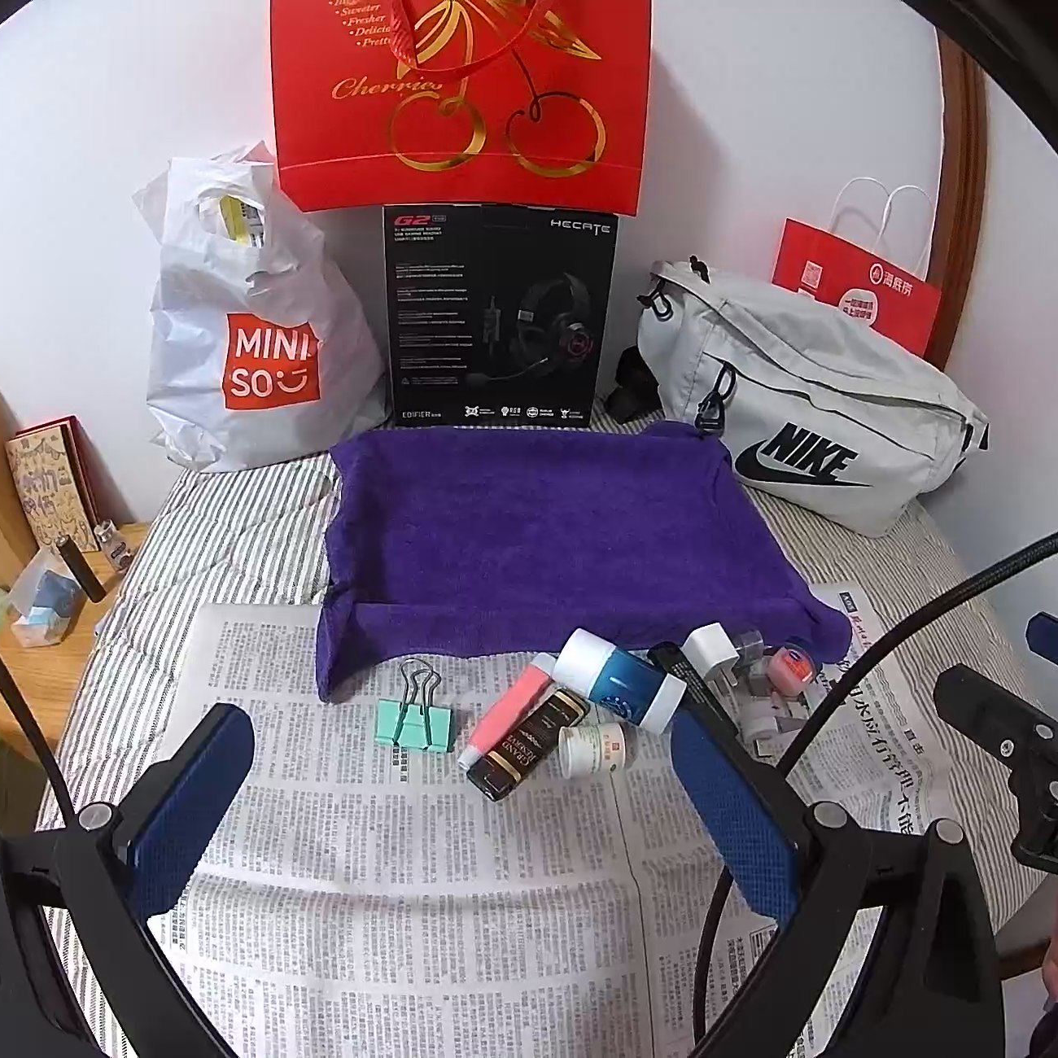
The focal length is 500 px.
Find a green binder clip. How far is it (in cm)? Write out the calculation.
Position in the image: (411, 725)
Opposite edges: (381, 699), (449, 709)
Size in pixels = sqrt((449 - 381)^2 + (709 - 699)^2) = 69 px
Physical size: about 3.9 cm
Distance = focal length * physical size / size in pixels = 500 * 3.9 / 69 = 28.3 cm
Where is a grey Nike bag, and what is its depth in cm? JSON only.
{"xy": [840, 424], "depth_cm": 35.5}
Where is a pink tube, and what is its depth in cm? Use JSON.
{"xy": [501, 718], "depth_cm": 27.4}
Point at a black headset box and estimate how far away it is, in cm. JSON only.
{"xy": [496, 295], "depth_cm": 41.1}
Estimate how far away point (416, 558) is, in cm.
37.0
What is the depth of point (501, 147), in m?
0.298
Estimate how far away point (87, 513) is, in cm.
60.7
